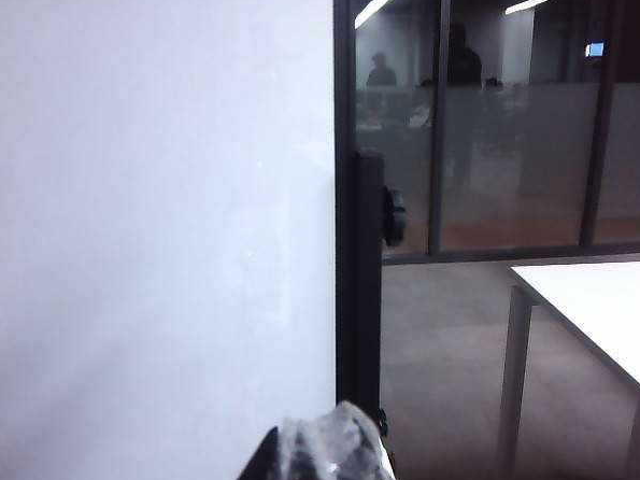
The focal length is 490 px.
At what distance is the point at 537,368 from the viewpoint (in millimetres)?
2076

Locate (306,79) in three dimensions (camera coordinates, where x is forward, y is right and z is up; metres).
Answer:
(0.370, -0.010, 0.121)

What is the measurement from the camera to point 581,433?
168.9 centimetres

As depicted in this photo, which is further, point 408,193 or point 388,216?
point 408,193

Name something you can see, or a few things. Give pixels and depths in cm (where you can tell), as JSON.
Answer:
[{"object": "glass partition", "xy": [509, 128]}, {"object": "whiteboard", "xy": [155, 202], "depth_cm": 38.1}, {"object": "white table", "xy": [606, 299], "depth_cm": 102.9}, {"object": "dark stand post", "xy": [368, 279], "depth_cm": 39.8}, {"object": "black knob", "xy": [393, 215], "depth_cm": 38.3}]

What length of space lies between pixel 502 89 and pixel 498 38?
29.7 centimetres

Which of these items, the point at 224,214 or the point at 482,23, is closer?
the point at 224,214

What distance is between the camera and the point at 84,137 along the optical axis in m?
0.363

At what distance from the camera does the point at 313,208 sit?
39.6cm

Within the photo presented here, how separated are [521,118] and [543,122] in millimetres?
150

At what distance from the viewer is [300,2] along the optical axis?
0.357 m

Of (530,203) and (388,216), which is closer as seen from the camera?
(388,216)

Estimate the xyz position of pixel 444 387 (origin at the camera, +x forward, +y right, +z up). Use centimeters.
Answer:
(197.4, 50.7, -60.1)

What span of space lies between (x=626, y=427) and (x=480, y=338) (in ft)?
2.408

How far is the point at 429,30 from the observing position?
2.854m

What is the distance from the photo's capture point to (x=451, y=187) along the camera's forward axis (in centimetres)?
315.6

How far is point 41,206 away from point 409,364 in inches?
76.99

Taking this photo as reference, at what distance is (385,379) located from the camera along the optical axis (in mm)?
2041
